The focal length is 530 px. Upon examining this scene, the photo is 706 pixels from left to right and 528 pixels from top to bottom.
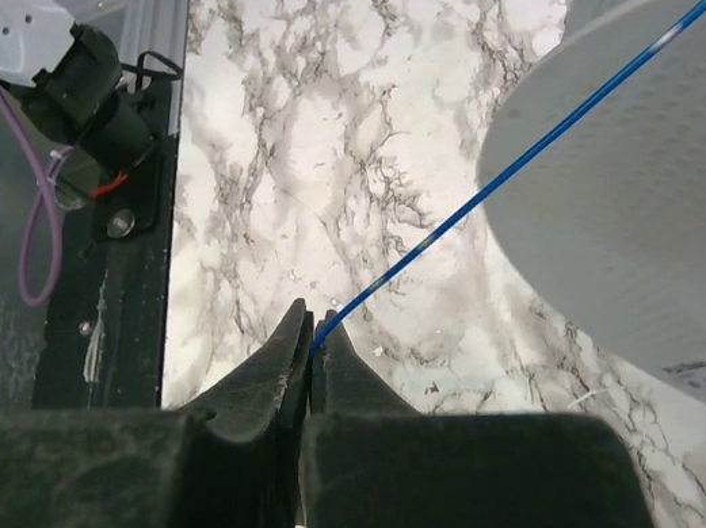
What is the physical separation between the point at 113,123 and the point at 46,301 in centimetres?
17.7

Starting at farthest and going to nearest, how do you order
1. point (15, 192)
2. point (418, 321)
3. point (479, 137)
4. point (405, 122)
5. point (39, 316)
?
point (15, 192) → point (39, 316) → point (405, 122) → point (479, 137) → point (418, 321)

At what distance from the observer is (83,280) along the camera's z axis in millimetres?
484

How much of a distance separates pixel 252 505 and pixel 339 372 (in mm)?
45

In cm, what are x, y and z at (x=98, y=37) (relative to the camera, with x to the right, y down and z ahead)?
(-20.8, -18.5, 42.1)

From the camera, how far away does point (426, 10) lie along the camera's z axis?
19.55 inches

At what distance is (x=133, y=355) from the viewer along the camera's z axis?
43.6 cm

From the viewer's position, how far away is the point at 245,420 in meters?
0.076

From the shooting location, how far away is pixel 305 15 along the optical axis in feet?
1.793

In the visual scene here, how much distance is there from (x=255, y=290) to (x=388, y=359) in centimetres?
12.5

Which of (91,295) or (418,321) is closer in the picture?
(418,321)

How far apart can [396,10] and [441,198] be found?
221 mm

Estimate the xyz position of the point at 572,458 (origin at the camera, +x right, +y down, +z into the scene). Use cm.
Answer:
(1.3, 1.2, 3.2)

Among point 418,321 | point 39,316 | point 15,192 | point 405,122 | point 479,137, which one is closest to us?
point 418,321

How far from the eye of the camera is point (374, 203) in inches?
16.75

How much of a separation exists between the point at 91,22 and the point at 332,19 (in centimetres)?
35.3

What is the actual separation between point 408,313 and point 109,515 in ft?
1.158

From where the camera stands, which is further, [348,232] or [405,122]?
[405,122]

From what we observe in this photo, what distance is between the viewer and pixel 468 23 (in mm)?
473

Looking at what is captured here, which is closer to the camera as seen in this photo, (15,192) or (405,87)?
(405,87)

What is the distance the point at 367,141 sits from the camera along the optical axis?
0.453 m

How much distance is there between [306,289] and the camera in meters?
0.412

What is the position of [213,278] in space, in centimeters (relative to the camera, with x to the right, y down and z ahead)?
(-11.7, 1.2, 44.4)
